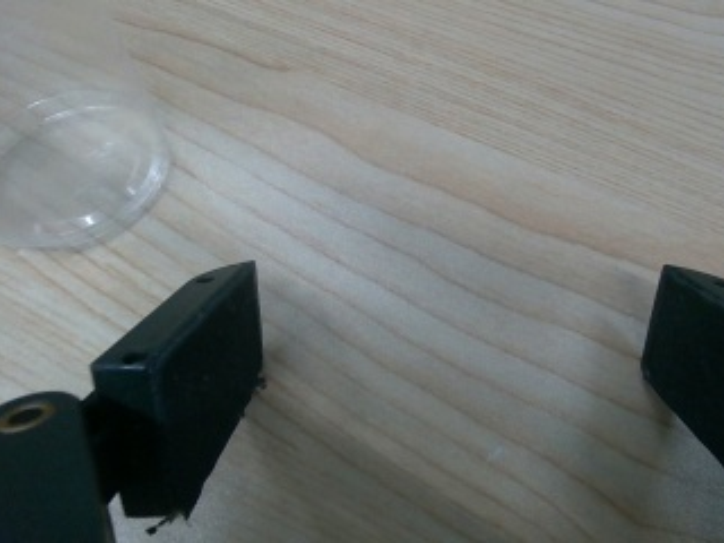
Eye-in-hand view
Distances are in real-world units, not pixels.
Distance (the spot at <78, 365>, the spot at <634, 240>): 12.7 cm
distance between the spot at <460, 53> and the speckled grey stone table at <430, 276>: Can't see any speckled grey stone table
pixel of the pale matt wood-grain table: <514, 145>
